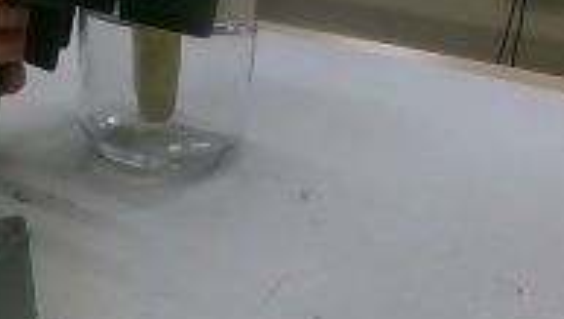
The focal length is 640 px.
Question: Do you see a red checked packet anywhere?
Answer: no

Question: At which pixel can you see the jar, and how far away, in cm?
Answer: [165, 92], 29.2 cm

Question: Say the depth of the spot at [170, 311].
Answer: approximately 22.0 cm

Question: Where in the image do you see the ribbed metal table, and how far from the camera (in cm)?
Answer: not in this picture

